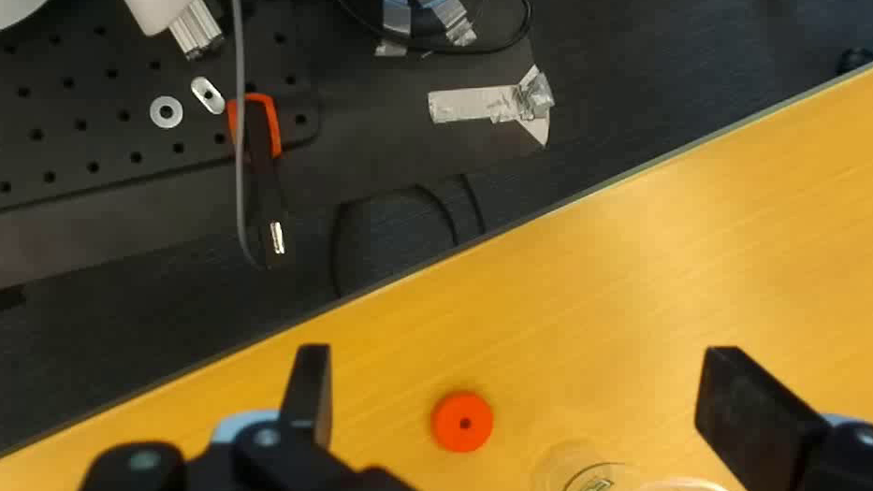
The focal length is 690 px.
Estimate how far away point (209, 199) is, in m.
0.442
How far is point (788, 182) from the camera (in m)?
0.440
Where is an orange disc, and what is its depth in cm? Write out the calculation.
Position in the image: (462, 417)
Edge pixels: (432, 422), (492, 422)
Size in pixels = 492 - 432 = 60 px
Actual size ≈ 3.6 cm
Depth = focal length × actual size / size in pixels = 690 × 3.6 / 60 = 41.4 cm
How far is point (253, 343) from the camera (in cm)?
40.6
